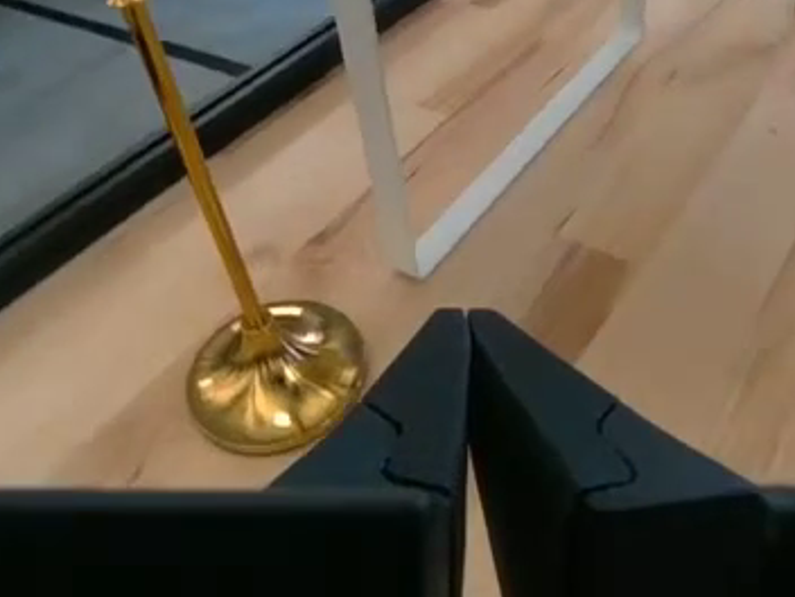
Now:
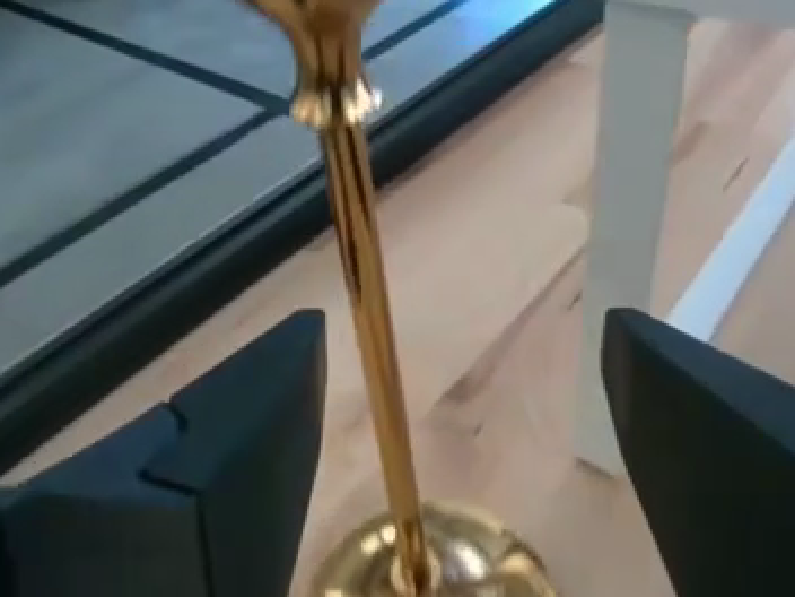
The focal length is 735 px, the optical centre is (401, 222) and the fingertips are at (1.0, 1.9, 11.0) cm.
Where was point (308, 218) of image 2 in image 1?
[215, 133]
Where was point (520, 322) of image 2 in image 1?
[368, 192]
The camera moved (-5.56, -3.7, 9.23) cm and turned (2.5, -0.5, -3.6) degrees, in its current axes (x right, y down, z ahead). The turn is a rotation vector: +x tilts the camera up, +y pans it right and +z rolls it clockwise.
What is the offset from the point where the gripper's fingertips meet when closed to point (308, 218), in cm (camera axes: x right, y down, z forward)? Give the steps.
Same point in image 1: (215, 133)
Lens distortion: small
Corrected for the turn = (215, 133) rotated by (-2.5, 0.5, 3.6) degrees = (228, 154)
Parallax in x = 228 - 308 = -80 px
Pixels from centre = 228 - 401 = -173 px
Depth = (focal length * move right - pixels from centre * move ahead) / parallax = (735 * (-5.56) - (-173) * 9.23) / (-80) = (-4086.6 - (-1596.79)) / (-80) = -2489.81 / (-80) = 31.1 cm
Right of the camera = (x - centre x) * depth / focal length = (308 - 401) * 31.1 / 735 = -3.9 cm
Down from the camera = (y - centre y) * depth / focal length = (218 - 222) * 31.1 / 735 = -0.2 cm
From the fingertips = (right, down, depth) - fingertips = (-3.9, -0.2, 31.1) - (1.0, 1.9, 11.0) = (-4.9, -2.1, 20.1) cm
Between the fingers? no
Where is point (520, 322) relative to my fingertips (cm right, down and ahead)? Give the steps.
Same point in image 1: (368, 192)
Lens distortion: small
Corrected for the turn = (368, 192) rotated by (-2.5, 0.5, 3.6) degrees = (375, 222)
Parallax in x = 375 - 520 = -145 px
Pixels from centre = 375 - 401 = -26 px
Depth = (focal length * move right - pixels from centre * move ahead) / parallax = (735 * (-5.56) - (-26) * 9.23) / (-145) = (-4086.6 - (-239.98)) / (-145) = -3846.62 / (-145) = 26.5 cm
Right of the camera = (x - centre x) * depth / focal length = (520 - 401) * 26.5 / 735 = 4.3 cm
Down from the camera = (y - centre y) * depth / focal length = (322 - 222) * 26.5 / 735 = 3.6 cm
From the fingertips = (right, down, depth) - fingertips = (4.3, 3.6, 26.5) - (1.0, 1.9, 11.0) = (3.3, 1.7, 15.5) cm
Between the fingers? no
